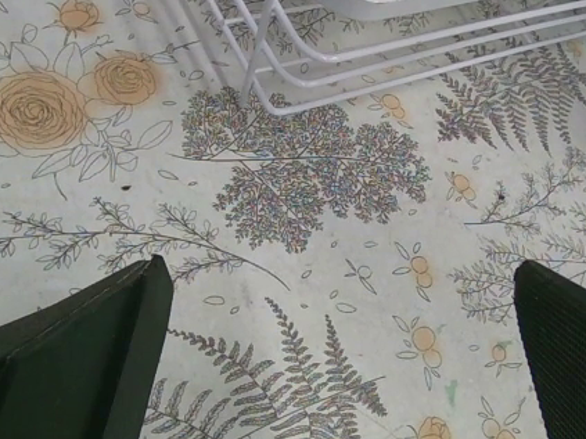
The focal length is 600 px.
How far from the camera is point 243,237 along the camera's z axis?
26.8 centimetres

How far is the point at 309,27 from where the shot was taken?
331 millimetres

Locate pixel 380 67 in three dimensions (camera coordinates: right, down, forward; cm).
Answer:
(5.0, -8.7, 33.5)

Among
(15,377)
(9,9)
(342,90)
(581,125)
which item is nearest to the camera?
(15,377)

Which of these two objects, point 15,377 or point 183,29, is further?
point 183,29

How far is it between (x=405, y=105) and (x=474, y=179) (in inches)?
2.25

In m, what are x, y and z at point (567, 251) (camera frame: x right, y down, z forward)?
(0.159, 0.019, 0.332)

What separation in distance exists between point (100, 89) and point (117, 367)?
0.18m

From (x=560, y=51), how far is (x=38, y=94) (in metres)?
0.34

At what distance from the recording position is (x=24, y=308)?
22.8 centimetres

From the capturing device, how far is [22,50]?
0.874 feet

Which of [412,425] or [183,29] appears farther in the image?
[183,29]

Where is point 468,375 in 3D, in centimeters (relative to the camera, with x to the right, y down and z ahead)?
(8.4, 7.4, 27.9)

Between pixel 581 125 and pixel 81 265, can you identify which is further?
pixel 581 125

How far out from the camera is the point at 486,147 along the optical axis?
1.121 ft

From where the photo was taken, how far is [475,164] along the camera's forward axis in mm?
334

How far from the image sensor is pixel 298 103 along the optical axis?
0.31 m

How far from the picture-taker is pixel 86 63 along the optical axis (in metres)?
0.28

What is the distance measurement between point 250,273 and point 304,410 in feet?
0.20

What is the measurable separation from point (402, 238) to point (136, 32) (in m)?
0.16

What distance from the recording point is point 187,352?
0.790 feet

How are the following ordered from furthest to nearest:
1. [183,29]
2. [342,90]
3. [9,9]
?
[342,90] → [183,29] → [9,9]

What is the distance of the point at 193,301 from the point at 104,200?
0.06m
